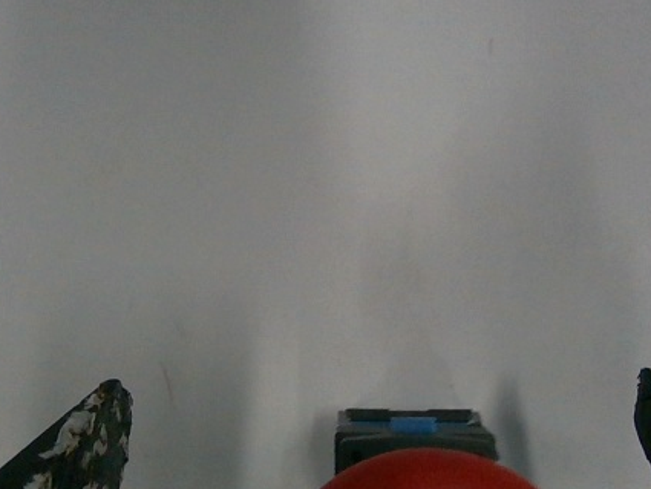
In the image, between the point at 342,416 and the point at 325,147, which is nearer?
the point at 342,416

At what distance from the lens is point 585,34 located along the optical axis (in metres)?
0.157

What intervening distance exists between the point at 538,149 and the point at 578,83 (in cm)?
2.0

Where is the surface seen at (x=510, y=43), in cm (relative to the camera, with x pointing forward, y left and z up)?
(15.7, -4.7, 5.1)

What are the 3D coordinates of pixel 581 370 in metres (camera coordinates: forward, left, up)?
(0.138, -0.057, -0.028)

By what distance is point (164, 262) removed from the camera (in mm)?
148

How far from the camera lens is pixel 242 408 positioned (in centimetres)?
14.0

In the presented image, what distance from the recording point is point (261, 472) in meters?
0.137

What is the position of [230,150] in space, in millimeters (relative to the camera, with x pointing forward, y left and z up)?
(153, 23, 23)

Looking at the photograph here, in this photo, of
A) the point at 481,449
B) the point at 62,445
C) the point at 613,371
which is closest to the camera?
the point at 62,445

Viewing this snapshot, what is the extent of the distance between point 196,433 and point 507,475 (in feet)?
0.269

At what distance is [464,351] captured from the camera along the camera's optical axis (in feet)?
0.459

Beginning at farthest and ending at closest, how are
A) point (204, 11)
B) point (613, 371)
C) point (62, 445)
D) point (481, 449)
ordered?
point (204, 11)
point (613, 371)
point (481, 449)
point (62, 445)

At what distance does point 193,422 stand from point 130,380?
0.018 m

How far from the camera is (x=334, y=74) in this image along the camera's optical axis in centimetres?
15.7

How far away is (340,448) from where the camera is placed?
119 mm

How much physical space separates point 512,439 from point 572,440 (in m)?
0.013

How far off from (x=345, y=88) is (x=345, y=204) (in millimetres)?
30

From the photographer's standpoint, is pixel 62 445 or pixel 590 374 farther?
pixel 590 374

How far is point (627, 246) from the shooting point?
0.144 metres

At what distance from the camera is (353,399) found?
139mm

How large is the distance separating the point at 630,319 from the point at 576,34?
0.072 metres

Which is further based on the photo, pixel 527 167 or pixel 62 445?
pixel 527 167
